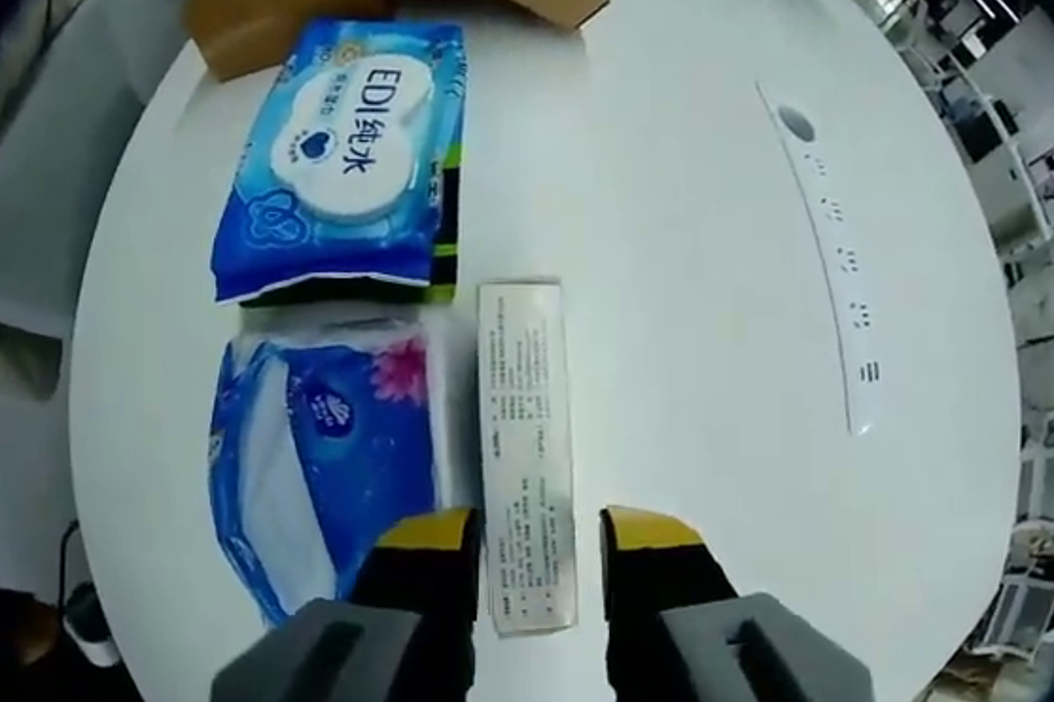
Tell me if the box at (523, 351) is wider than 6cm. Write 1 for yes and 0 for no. 0
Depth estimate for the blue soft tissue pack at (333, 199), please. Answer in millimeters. Maybe 145mm.
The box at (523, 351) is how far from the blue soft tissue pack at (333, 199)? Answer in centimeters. Around 10.5cm, point to point.
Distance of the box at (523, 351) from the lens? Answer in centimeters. It's 12.3cm away.
